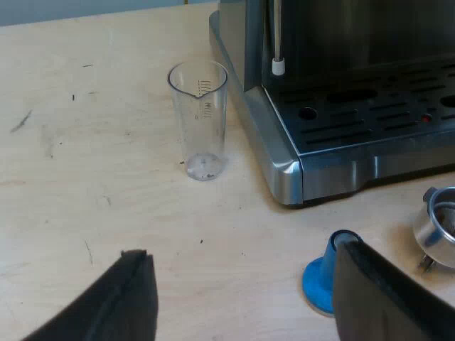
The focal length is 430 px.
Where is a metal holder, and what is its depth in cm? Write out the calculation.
Position in the image: (439, 226)
Endpoints: (434, 187), (434, 261)
Apparent span = 261 - 187 = 74 px
Physical span: about 5.8 cm
Distance = focal length * physical span / apparent span = 430 * 5.8 / 74 = 33.7 cm
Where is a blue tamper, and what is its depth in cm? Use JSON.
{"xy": [320, 273], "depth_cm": 35.0}
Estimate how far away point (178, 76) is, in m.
0.38
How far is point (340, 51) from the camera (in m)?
0.45
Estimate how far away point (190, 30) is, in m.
0.65
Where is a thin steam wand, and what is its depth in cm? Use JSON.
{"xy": [276, 35], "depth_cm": 40.6}
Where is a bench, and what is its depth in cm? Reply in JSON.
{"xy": [78, 185], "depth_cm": 43.8}
